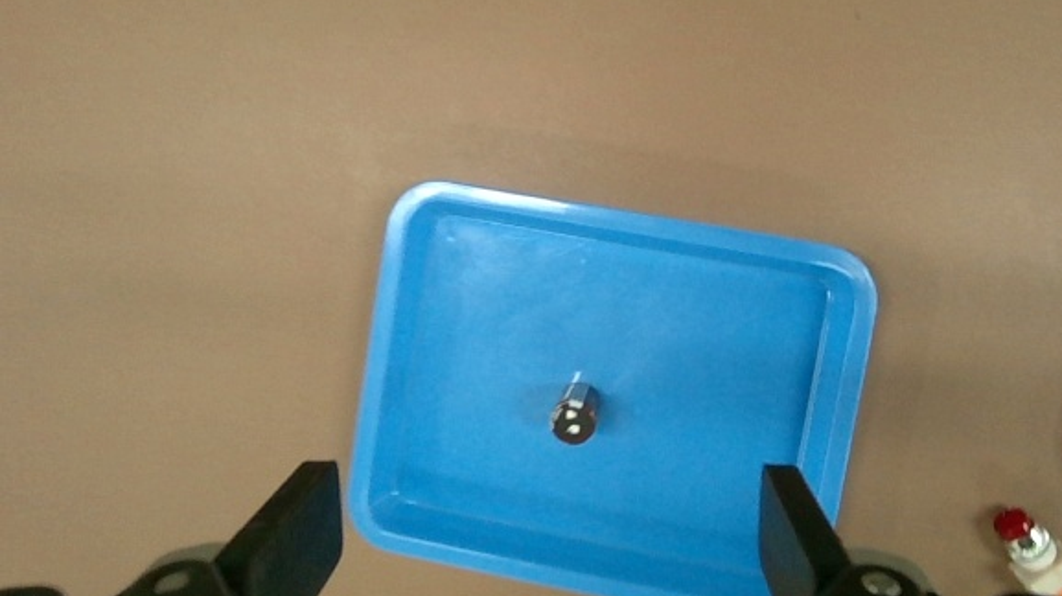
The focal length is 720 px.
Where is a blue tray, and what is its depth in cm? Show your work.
Location: (718, 337)
Edges: (368, 362), (849, 446)
Apparent span = √((849 - 368)² + (446 - 362)²) = 488 px
Actual span ≈ 33.0 cm
Depth = focal length × actual span / apparent span = 720 × 33.0 / 488 = 48.7 cm
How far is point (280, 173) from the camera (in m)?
0.520
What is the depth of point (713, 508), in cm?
50.7
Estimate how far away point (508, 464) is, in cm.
51.6
